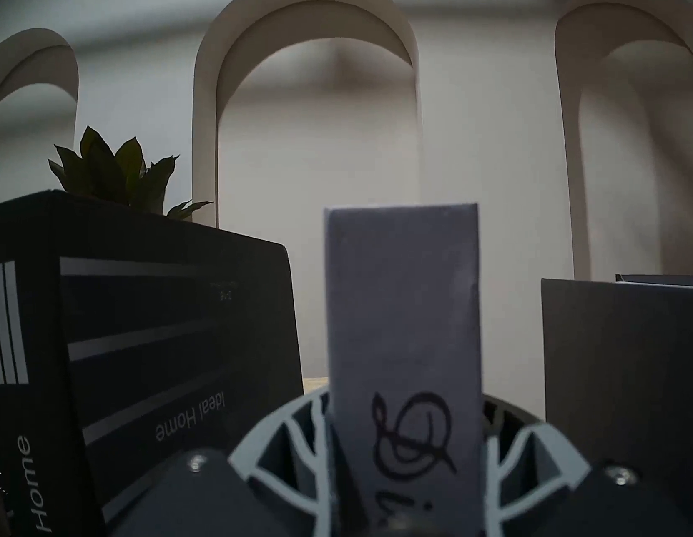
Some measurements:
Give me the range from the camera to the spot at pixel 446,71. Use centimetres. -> 135 centimetres
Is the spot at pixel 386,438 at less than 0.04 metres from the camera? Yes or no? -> no
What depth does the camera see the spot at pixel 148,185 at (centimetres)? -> 127 centimetres
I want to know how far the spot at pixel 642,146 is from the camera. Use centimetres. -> 143 centimetres
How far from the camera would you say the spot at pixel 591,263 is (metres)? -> 1.44 metres
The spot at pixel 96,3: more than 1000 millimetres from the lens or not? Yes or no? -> yes
